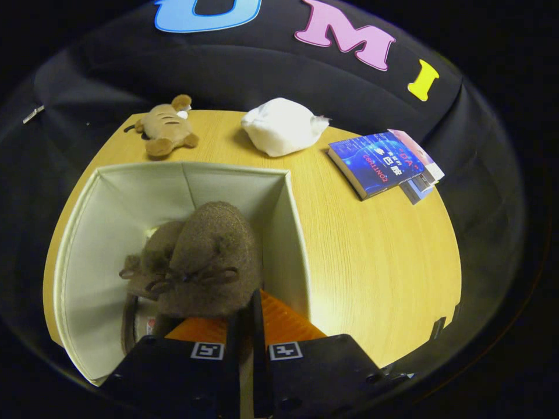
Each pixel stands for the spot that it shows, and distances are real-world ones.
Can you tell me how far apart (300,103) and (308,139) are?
28.8 cm

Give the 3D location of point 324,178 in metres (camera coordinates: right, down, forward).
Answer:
(0.104, -0.081, 0.422)

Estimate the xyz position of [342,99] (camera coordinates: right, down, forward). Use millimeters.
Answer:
(240, -441, 540)

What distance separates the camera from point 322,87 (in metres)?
0.494

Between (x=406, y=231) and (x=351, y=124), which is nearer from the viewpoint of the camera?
(x=406, y=231)

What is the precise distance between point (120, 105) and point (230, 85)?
1.347 feet

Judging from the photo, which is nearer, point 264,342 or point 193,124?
point 264,342

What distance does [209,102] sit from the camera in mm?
496

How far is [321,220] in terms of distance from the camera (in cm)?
35.6

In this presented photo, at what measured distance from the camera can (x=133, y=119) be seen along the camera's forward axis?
399 millimetres

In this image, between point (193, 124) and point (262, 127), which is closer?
point (262, 127)

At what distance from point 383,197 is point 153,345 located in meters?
0.523

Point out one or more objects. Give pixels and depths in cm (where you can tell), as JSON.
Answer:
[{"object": "cream storage box", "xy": [279, 233]}, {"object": "blue book", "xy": [381, 163], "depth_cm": 42.3}, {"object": "tan plush toy", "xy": [166, 128], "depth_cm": 31.0}, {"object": "white bundled cloth", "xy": [282, 125], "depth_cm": 33.6}, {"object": "table", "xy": [372, 256], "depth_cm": 34.1}]

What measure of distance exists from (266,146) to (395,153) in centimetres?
35.9

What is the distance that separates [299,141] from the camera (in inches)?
14.69

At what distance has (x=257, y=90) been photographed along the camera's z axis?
0.486 m

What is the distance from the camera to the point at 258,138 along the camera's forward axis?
1.186ft

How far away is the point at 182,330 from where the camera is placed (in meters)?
0.073
